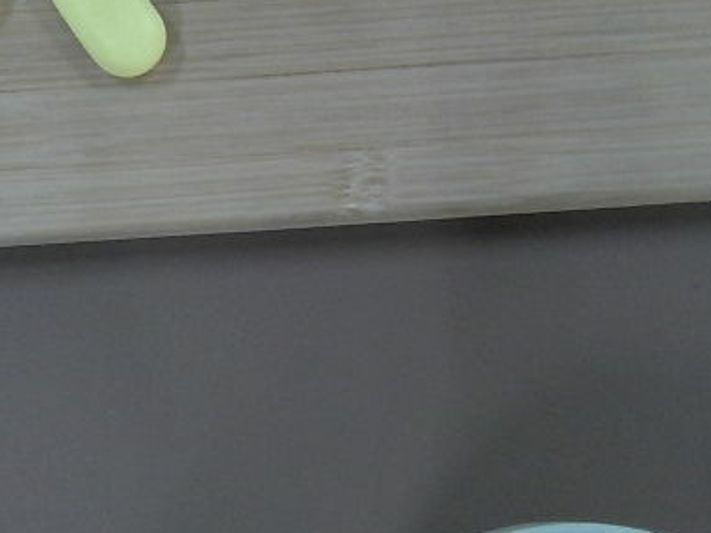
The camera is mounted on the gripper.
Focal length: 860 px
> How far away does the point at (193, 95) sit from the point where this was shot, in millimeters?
The point at (193, 95) sits about 245 millimeters away.
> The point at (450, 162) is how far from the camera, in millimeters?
249 millimeters from the camera.
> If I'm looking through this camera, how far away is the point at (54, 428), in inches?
Approximately 10.0 inches.
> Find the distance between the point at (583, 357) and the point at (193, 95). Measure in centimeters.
approx 13.8 centimeters
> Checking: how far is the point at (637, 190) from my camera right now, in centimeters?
Roughly 25.2 centimeters.
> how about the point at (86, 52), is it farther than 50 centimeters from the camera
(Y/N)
N
